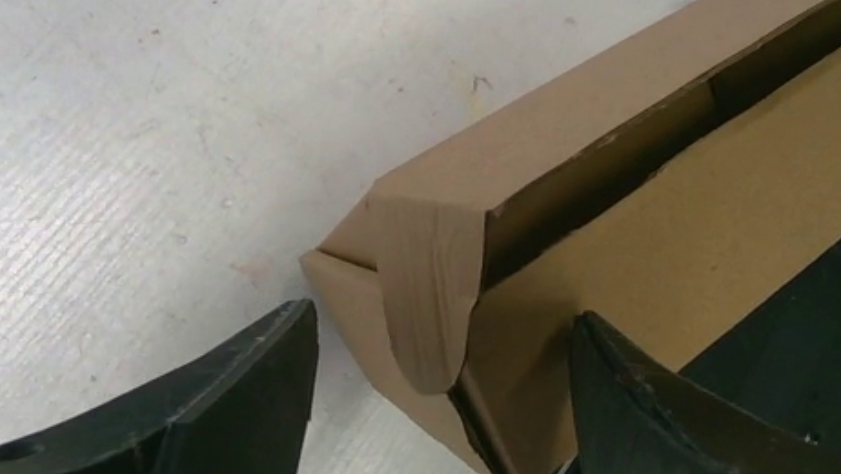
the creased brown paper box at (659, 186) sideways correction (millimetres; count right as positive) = 46
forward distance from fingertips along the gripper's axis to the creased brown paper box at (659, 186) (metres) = 0.02
